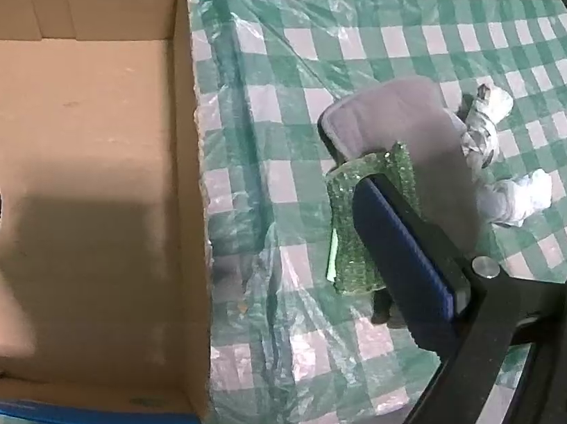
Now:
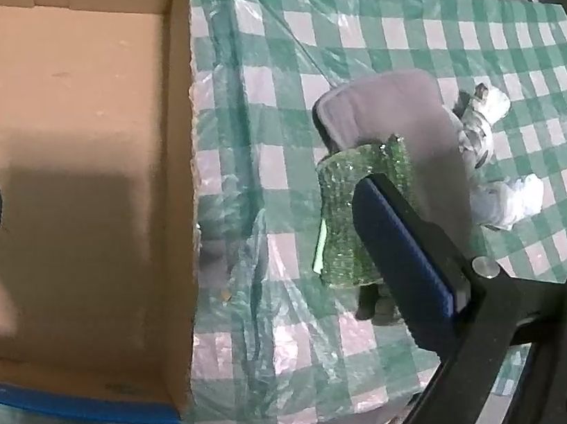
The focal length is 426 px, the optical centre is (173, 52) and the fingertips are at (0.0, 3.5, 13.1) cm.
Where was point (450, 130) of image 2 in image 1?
[452, 133]
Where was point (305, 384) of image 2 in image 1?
[325, 390]
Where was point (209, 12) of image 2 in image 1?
[211, 35]
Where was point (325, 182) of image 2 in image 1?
[334, 193]
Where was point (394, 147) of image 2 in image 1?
[398, 154]
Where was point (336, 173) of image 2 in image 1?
[343, 183]
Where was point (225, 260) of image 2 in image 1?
[239, 274]
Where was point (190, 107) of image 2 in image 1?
[196, 129]
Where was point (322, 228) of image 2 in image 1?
[334, 237]
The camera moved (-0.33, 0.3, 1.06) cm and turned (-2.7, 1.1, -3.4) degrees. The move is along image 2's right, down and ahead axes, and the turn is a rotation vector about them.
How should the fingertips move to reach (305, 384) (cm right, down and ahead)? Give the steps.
In image 1: (325, 390)
Lens distortion: too large to triangulate
Depth by eye ≈ 21.7 cm
Right of the camera ≈ 9.1 cm
Down from the camera ≈ 23.0 cm
From the fingertips = (right, down, depth) − fingertips = (9.1, 23.0, 21.7) − (0.0, 3.5, 13.1) = (9.1, 19.5, 8.6) cm
Would closing now pinch that exact spot? no
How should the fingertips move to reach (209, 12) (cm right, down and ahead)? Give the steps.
In image 1: (211, 35)
Lens distortion: small
Corrected for the turn = (211, 35) rotated by (2.7, -1.1, 3.4) degrees = (204, 17)
Disparity in x = 204 − 209 = -5 px, too small to triangulate
Depth by eye ≈ 38.1 cm
Right of the camera = (x − centre x) × depth ÷ focal length = (209 − 173) × 38.1 ÷ 426 = 3.2 cm
Down from the camera = (y − centre y) × depth ÷ focal length = (12 − 52) × 38.1 ÷ 426 = -3.6 cm
From the fingertips = (right, down, depth) − fingertips = (3.2, -3.6, 38.1) − (0.0, 3.5, 13.1) = (3.2, -7.1, 25.0) cm
Would closing now pinch that exact spot? no
